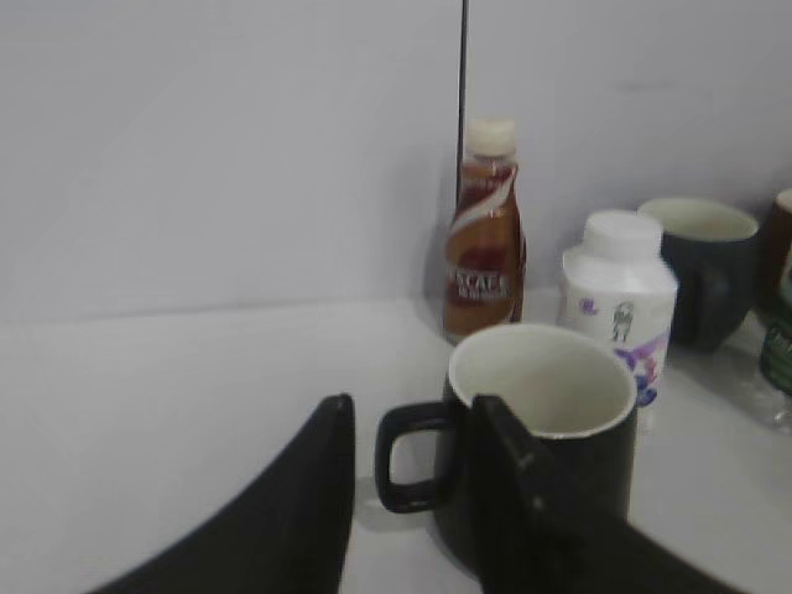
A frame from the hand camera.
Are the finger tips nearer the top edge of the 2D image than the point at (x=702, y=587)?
yes
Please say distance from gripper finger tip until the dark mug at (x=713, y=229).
about 39.9 centimetres
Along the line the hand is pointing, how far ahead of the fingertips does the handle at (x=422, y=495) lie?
about 12.5 centimetres
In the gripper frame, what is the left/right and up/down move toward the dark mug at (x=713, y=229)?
right: 22.4 centimetres, down: 5.4 centimetres
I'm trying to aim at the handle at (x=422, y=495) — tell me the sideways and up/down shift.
right: 0.9 centimetres, down: 12.2 centimetres
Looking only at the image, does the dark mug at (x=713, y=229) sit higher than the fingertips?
yes
